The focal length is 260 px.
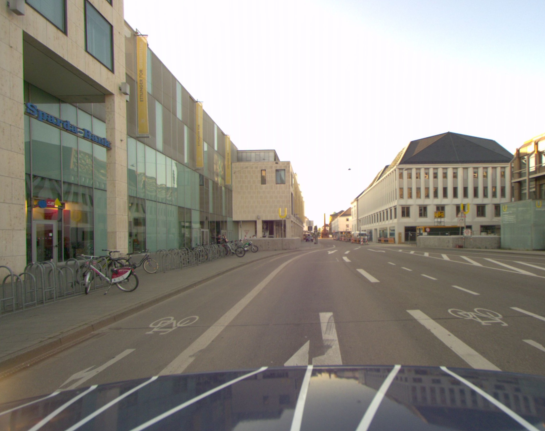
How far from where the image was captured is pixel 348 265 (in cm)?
1256

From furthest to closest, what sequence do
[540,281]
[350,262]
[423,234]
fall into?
[423,234] → [350,262] → [540,281]

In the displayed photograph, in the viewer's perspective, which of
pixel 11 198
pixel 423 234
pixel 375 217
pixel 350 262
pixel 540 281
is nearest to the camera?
pixel 540 281

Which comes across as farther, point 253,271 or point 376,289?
point 253,271

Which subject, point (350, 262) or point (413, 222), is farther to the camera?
point (413, 222)

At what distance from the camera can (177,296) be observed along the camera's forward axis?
24.5 feet

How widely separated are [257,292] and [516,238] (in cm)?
2398

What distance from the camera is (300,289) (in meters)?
7.52

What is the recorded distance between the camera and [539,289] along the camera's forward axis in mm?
5603

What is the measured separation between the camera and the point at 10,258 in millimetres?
10348

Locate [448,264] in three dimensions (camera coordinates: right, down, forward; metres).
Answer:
(8.28, 2.26, 10.90)

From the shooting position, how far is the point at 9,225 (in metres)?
10.4

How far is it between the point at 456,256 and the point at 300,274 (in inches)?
450

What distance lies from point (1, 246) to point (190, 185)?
21283mm

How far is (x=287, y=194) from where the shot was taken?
4407 centimetres

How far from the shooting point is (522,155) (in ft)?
95.4

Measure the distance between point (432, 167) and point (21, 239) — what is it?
47.2 m

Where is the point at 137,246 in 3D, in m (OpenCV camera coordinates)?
(-13.27, 3.23, 28.27)

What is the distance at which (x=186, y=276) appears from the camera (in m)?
11.1

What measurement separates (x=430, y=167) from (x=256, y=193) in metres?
29.6

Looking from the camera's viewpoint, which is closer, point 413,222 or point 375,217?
point 413,222

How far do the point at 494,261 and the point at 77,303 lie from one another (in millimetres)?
17140

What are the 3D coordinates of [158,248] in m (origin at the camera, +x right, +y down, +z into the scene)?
(-9.75, 2.98, 24.30)
